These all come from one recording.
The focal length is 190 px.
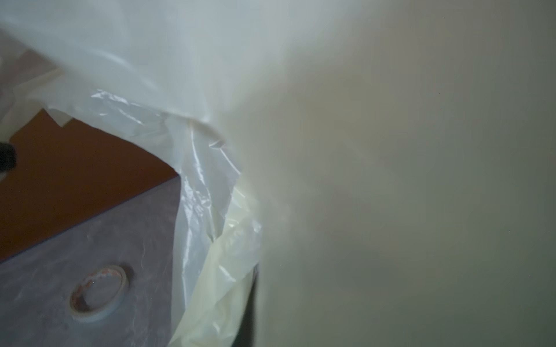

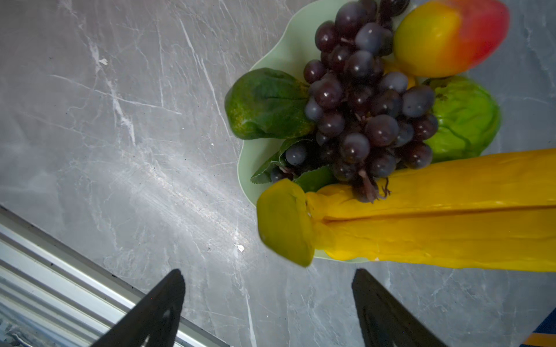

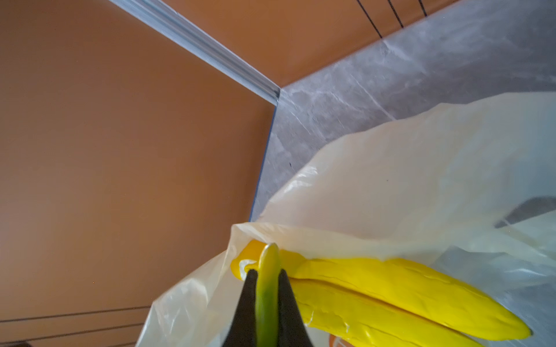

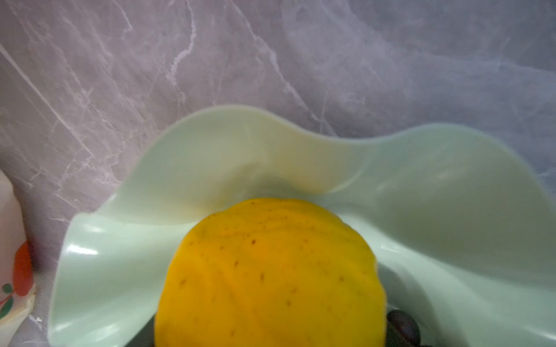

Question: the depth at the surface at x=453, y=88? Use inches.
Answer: 3.8

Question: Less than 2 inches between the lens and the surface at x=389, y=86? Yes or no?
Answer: no

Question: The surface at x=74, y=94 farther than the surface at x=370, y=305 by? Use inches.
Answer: 2.7

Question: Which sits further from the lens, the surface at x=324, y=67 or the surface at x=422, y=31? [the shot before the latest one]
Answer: surface at x=324, y=67

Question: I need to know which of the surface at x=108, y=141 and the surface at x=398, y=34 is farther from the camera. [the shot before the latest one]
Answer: surface at x=108, y=141

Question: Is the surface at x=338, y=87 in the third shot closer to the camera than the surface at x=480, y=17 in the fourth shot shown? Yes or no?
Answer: no

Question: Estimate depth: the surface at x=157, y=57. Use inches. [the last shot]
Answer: 4.5

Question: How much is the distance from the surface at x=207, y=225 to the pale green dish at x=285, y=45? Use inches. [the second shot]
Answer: 8.0

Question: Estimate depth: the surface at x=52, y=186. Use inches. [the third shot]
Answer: 14.6

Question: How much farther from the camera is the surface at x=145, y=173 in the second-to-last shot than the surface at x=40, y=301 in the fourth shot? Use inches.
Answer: 10.5

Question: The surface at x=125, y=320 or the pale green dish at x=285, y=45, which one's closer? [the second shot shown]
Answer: surface at x=125, y=320

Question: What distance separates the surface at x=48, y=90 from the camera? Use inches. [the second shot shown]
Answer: 8.2

